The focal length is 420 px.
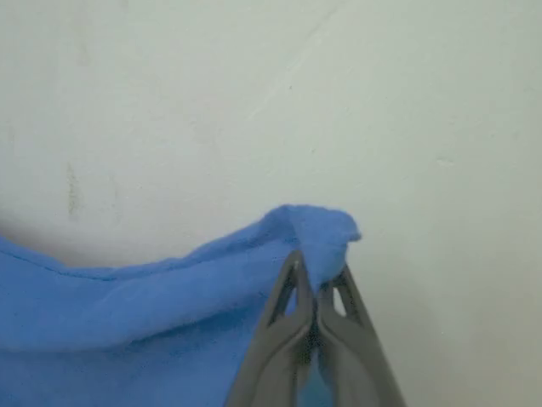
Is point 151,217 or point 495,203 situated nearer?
point 495,203

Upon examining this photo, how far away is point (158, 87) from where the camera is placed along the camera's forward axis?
0.164 meters

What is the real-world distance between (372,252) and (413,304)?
3.5 cm

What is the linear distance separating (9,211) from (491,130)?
206mm

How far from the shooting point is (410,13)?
0.447 ft

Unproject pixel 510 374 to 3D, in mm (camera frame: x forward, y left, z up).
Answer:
(189, -115, -82)

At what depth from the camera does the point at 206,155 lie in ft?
0.552

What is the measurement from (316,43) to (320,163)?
4.3 cm

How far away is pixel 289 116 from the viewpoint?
0.507ft

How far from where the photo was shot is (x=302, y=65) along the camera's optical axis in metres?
0.149

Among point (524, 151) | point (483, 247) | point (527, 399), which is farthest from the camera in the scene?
point (527, 399)

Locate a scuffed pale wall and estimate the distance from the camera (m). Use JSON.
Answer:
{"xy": [540, 73], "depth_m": 0.130}

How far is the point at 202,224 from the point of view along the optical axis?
184mm

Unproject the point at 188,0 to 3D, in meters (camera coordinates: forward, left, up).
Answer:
(0.158, 0.030, 0.075)

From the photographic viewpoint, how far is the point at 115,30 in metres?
0.168

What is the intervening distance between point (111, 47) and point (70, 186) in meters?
0.061

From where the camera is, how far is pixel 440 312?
0.602ft

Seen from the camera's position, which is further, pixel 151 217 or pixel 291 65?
pixel 151 217
